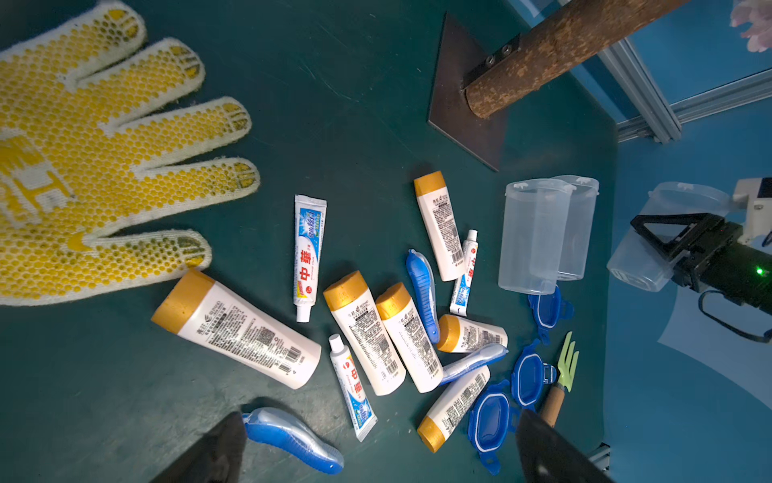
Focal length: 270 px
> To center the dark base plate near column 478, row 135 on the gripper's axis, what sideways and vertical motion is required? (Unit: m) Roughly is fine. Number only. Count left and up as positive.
[-0.13, 0.07]
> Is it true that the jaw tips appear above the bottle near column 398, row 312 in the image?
no
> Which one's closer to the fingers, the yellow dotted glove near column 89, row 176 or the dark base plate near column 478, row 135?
yellow dotted glove
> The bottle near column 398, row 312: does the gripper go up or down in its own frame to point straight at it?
down
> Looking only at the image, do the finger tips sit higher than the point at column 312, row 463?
yes
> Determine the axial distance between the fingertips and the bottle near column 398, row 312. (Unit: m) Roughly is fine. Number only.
0.16
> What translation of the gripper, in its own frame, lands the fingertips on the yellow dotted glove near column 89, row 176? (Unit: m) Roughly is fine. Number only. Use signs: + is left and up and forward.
[0.18, 0.06, 0.11]
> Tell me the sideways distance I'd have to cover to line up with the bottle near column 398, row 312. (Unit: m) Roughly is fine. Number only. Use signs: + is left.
-0.02
